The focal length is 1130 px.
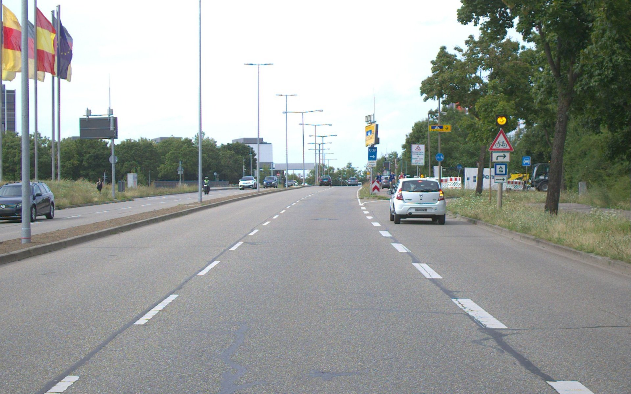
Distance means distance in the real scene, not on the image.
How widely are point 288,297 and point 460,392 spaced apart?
21.2 feet

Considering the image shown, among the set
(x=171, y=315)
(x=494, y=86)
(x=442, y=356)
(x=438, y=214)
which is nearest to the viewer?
(x=442, y=356)

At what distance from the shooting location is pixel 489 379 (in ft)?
28.7

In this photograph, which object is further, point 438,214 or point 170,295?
point 438,214

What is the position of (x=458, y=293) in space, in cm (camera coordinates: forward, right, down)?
(1523, 196, 136)

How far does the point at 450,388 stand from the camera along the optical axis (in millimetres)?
8358

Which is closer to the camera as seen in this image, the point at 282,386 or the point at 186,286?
the point at 282,386

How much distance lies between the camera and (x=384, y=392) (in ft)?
27.2

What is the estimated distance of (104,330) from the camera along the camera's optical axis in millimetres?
11388

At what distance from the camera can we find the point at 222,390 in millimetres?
8252

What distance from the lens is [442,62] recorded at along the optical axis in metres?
57.1

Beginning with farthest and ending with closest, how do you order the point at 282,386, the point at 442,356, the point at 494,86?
the point at 494,86, the point at 442,356, the point at 282,386

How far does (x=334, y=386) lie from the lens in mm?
8550

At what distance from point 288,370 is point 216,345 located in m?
1.55

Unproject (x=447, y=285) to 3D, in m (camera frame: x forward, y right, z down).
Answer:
(16.69, 1.99, 1.36)

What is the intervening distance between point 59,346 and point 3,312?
277 cm

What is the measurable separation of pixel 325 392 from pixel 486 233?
2293cm

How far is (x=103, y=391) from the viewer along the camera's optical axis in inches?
323

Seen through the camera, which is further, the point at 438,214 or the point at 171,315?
the point at 438,214

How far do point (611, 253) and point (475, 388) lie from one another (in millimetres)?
13557

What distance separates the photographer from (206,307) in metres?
13.4

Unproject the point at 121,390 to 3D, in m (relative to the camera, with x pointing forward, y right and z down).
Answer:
(8.25, -1.41, 1.44)

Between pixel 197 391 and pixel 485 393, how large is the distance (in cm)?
210
